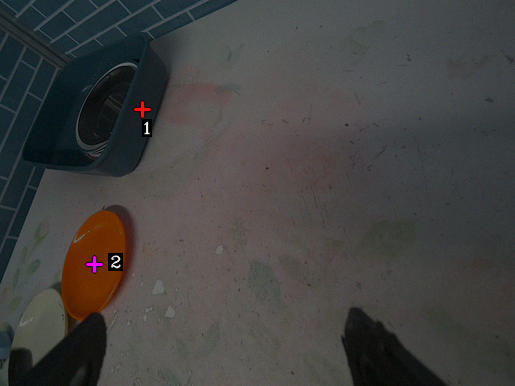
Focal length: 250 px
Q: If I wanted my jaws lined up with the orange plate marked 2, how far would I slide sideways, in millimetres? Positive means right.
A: -197
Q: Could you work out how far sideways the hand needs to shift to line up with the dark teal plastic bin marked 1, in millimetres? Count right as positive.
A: -123
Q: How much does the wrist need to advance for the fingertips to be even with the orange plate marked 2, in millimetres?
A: 246
